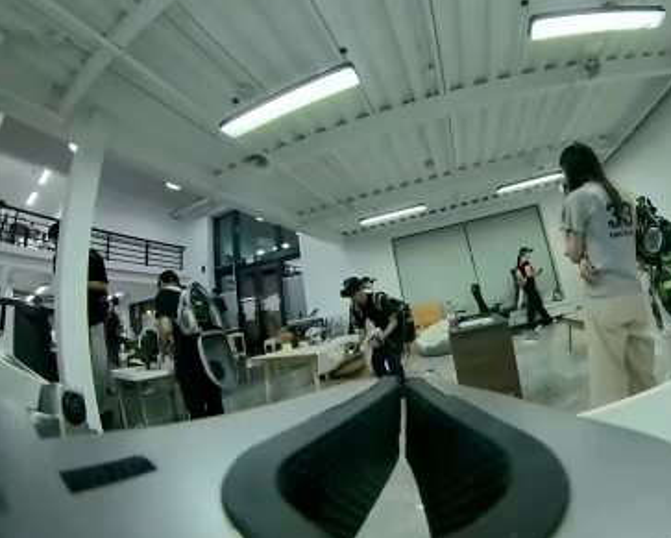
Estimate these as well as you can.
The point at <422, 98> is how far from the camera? Roughly 2322 mm.
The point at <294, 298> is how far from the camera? Roughly 5125 mm.
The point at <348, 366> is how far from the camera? Roughly 4642 mm.
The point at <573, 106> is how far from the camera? Roughly 2264 mm.
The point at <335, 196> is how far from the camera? Roughly 4543 mm.
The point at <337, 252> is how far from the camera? Roughly 5104 mm.
